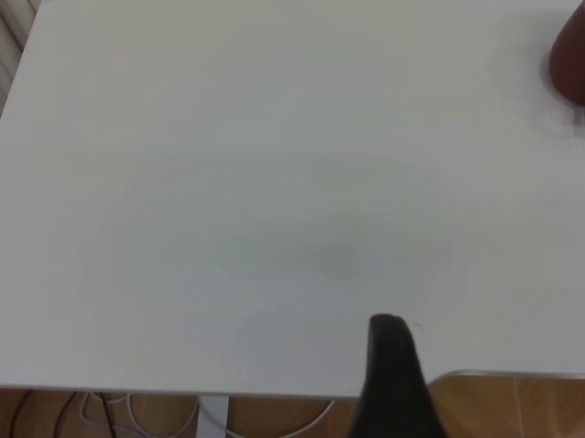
Q1. I need the actual distance from point (282,232) to point (183,191), not the on-screen one.
A. 4 in
B. 2 in
A1. A

Q2. distance point (567,245) and point (10,414)
A. 83 in
B. 39 in
A2. B

Q3. So how far away from us is point (171,165) in this picture?
A. 36 in
B. 21 in
A3. B

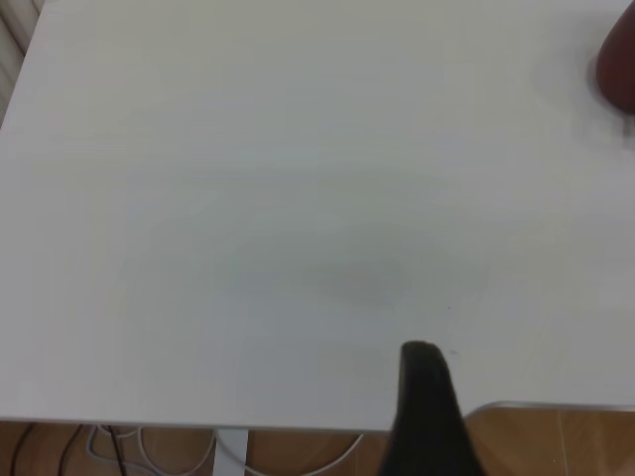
Q4. I need the actual distance from point (186,362) to point (592,258), not the on-screen one.
A. 28 in
B. 61 in
C. 6 in
D. 13 in
A4. D

Q5. distance point (20,223) and point (336,192)
A. 11 in
B. 15 in
A5. A

Q6. So how far away from us is point (337,270) in this picture?
A. 19 in
B. 12 in
A6. A

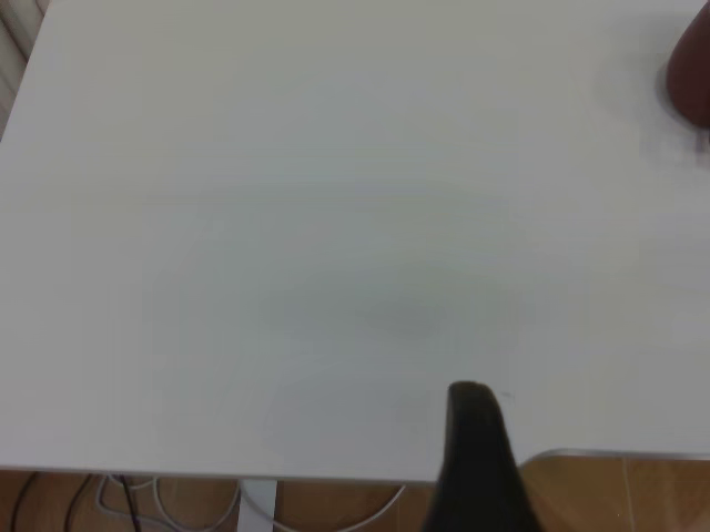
Q7. I need the actual distance from point (307,53) to point (204,294), not the on-screen one.
A. 10 in
B. 15 in
C. 23 in
D. 6 in
A7. A

Q8. distance point (92,304) and point (646,207)
A. 17 in
B. 4 in
C. 9 in
D. 2 in
A8. A

Q9. So how far away from us is point (300,171) in this picture?
A. 6 in
B. 21 in
C. 12 in
A9. B

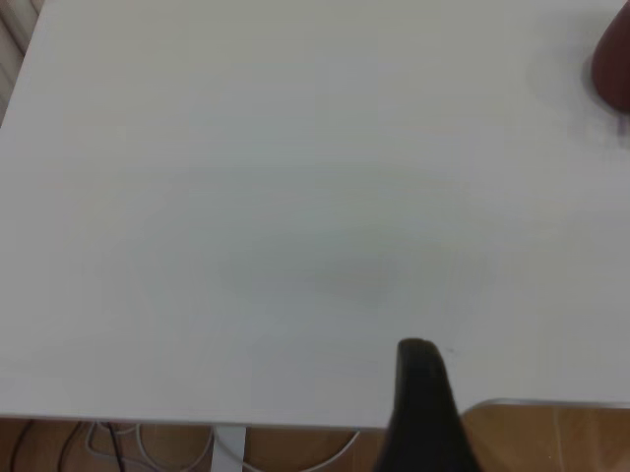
Q10. I need the actual distance from point (116,88) to point (296,226), not the on-screen one.
A. 9 in
B. 19 in
A10. A

Q11. distance point (40,308) and point (218,40)
A. 8 in
B. 12 in
C. 18 in
A11. B

Q12. So how far away from us is point (71,92) in this picture?
A. 41 in
B. 23 in
C. 73 in
A12. B

